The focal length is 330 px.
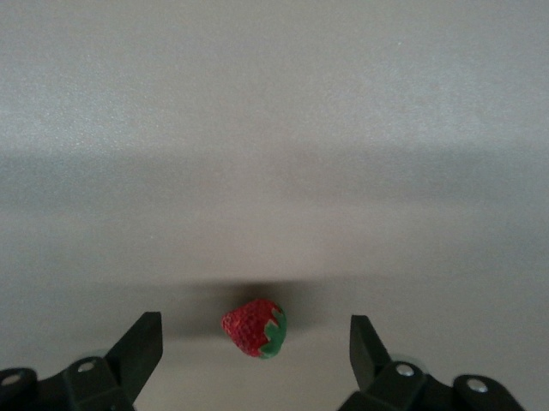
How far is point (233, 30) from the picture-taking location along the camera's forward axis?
0.17 metres

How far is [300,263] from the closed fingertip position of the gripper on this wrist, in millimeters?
47

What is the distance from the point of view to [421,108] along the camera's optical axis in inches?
6.98

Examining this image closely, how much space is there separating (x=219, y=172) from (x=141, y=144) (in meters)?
0.04

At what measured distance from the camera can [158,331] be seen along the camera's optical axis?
0.487ft

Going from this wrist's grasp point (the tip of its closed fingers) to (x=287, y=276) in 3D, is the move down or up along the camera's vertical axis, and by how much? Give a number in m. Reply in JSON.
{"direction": "up", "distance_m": 0.023}

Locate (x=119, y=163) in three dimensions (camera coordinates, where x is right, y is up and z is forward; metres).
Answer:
(-0.084, 0.024, 0.176)

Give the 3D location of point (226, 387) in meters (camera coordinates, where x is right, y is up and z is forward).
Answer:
(-0.032, -0.110, 0.204)

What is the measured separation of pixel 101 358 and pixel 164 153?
4.04 inches

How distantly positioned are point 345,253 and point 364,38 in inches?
4.54

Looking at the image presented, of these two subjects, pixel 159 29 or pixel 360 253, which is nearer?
pixel 159 29

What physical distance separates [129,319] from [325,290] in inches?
4.56

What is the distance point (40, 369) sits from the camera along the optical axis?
0.20 meters

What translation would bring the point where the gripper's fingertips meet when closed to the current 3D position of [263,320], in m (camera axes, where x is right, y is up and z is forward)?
(0.003, 0.004, 0.010)

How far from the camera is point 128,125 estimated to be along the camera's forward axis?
172 mm

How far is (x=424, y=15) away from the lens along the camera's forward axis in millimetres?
169

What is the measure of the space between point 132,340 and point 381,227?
0.14 m

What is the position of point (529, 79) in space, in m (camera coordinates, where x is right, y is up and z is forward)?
(0.135, 0.070, 0.177)

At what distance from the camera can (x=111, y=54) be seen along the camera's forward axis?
0.17 metres

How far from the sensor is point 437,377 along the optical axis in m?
0.21

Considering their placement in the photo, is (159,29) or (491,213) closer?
(159,29)

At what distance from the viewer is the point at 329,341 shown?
20.0 cm

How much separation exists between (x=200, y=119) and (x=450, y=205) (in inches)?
5.77

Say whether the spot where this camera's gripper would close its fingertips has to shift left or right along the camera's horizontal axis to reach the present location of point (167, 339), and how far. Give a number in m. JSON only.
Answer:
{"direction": "left", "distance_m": 0.054}
